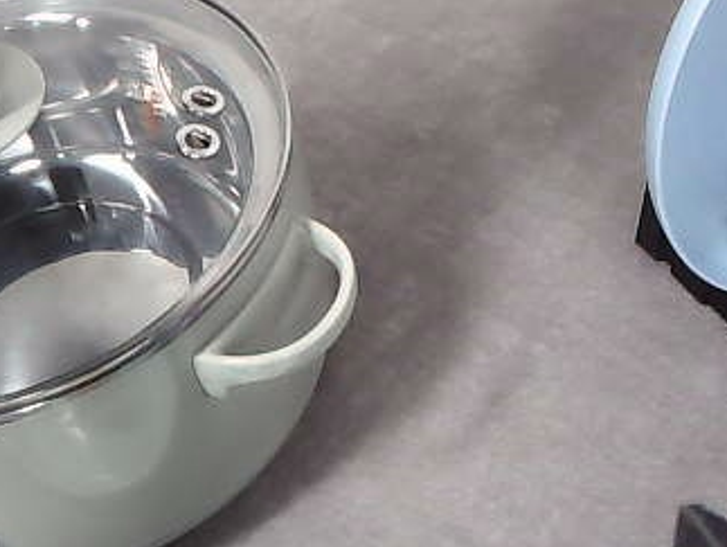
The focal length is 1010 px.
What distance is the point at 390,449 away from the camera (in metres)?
0.454

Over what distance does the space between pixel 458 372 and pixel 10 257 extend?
23.0 cm

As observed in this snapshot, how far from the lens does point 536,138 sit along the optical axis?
570 millimetres

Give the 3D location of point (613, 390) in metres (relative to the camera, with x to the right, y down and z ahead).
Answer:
(0.113, 0.053, 0.465)

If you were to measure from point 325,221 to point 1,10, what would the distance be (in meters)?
0.191

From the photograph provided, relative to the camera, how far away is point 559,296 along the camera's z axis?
1.641 ft

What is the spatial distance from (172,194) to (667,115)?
22.6cm

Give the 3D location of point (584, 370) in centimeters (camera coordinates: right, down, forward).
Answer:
(10.2, 4.5, 47.2)

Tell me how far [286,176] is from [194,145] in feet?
0.302

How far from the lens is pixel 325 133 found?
0.587m

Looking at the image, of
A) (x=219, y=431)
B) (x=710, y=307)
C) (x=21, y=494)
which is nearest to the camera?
(x=21, y=494)

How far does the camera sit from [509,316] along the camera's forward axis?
49.6cm

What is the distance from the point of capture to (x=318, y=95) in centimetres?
60.9

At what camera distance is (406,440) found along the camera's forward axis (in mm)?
457

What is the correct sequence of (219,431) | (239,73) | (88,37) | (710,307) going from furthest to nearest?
(710,307) > (88,37) > (239,73) > (219,431)

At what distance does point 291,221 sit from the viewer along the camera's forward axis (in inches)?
14.82

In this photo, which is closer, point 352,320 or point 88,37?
point 88,37

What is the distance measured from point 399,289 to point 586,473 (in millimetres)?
131

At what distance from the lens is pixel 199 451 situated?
1.239 ft

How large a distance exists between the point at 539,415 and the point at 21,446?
23.1 cm

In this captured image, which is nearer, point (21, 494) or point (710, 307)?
point (21, 494)

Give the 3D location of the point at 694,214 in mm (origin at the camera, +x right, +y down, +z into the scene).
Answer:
(140, -25, 438)

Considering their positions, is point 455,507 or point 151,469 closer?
point 151,469
